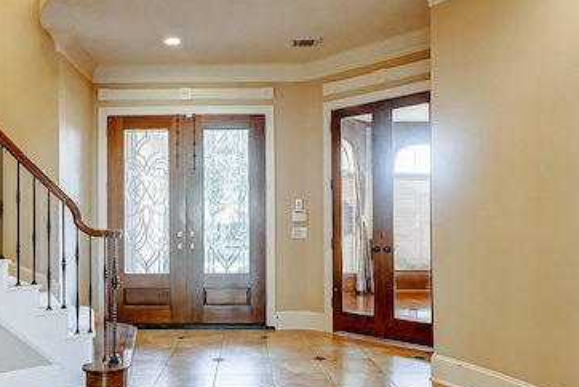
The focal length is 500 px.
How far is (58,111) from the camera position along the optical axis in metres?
4.51

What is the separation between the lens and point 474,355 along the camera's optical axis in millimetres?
3552

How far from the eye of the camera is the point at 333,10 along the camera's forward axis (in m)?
4.17

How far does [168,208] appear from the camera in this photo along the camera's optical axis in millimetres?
5472

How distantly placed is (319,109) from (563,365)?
344cm

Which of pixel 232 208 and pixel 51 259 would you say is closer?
pixel 51 259

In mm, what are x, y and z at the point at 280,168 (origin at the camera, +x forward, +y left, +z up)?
(5569, 111, 271)

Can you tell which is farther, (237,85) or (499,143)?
(237,85)

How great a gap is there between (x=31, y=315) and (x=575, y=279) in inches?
130

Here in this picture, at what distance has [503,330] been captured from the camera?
10.9 feet

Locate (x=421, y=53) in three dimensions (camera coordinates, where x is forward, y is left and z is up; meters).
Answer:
(4.70, -1.18, 1.27)

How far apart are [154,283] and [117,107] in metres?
2.01

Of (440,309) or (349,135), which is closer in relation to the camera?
(440,309)

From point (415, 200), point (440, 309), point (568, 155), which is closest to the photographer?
point (568, 155)

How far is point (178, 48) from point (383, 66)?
2026mm

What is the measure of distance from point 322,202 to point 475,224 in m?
2.10

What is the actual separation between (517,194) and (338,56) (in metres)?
2.66

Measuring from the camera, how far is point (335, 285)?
531 centimetres

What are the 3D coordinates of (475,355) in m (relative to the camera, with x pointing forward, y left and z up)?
(3.54, -1.28, -1.13)

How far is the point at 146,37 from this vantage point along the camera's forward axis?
462 centimetres

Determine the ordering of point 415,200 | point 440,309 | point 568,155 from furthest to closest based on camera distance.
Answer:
point 415,200 > point 440,309 > point 568,155

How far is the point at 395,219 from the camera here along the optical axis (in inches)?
191

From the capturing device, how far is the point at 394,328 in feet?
15.9
